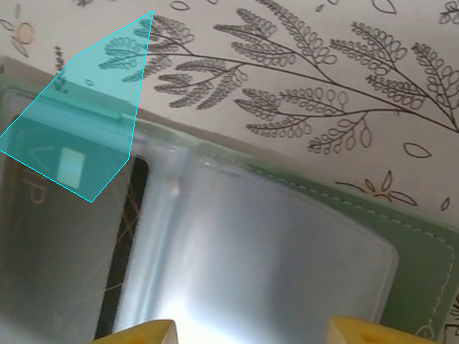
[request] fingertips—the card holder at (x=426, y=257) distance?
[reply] ~4.6 cm
